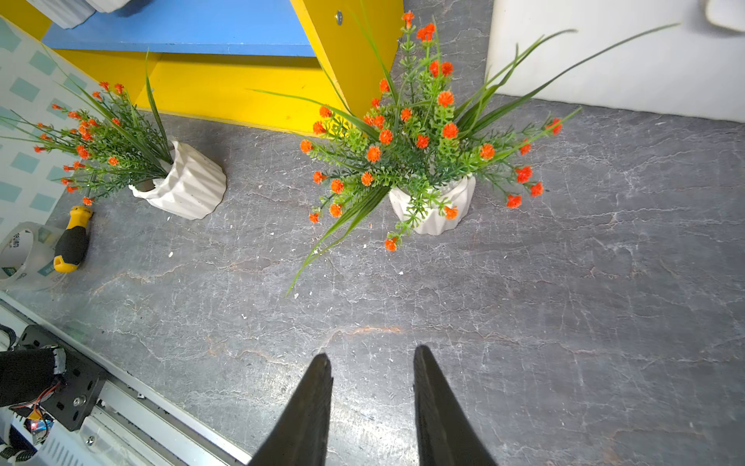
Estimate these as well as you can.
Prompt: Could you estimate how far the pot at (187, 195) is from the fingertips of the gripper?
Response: Looks like 36.2 cm.

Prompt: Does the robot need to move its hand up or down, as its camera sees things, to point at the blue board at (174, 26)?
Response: Camera frame says up.

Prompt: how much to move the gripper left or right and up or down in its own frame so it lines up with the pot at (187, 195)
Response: It's 24.3 cm left and 3.4 cm down.

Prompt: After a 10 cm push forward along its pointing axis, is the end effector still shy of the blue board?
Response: Yes

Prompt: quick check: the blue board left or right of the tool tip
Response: Going by the photo, left.

